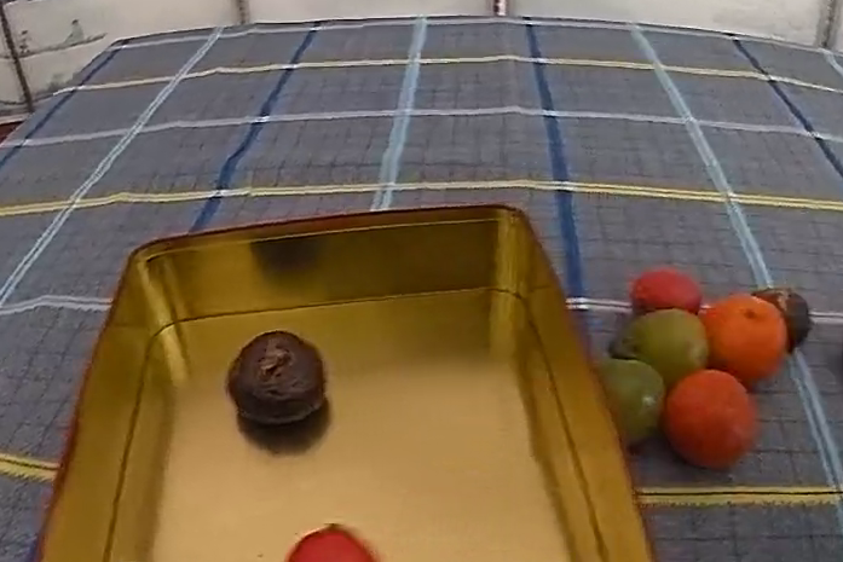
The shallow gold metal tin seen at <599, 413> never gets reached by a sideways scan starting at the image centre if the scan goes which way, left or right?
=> left
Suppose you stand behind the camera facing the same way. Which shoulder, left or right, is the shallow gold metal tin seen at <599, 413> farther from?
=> left
